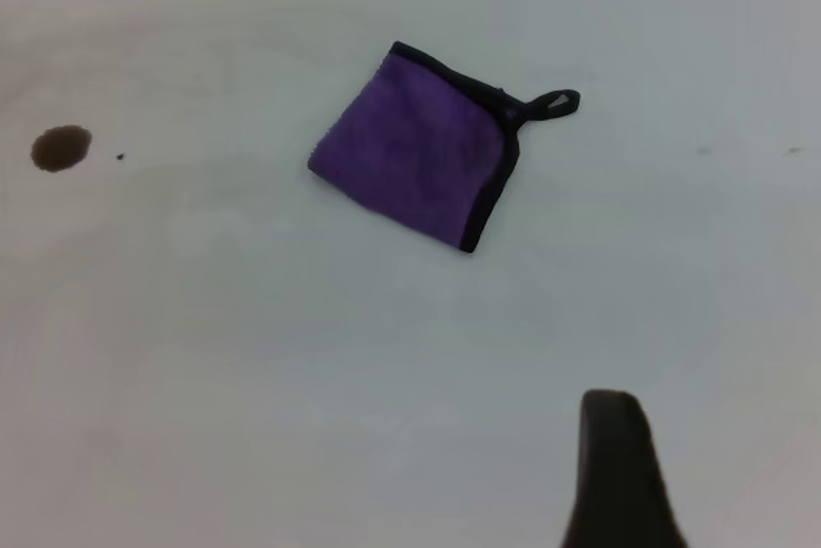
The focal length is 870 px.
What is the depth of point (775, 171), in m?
0.563
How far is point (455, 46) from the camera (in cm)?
60.9
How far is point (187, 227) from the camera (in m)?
0.529
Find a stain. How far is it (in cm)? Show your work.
Pixel: (59, 147)
Opposite edges: (32, 148), (88, 148)
Size in pixels = 88 − 32 = 56 px
Actual size ≈ 3.4 cm
Distance = focal length × actual size / size in pixels = 870 × 3.4 / 56 = 52.8 cm
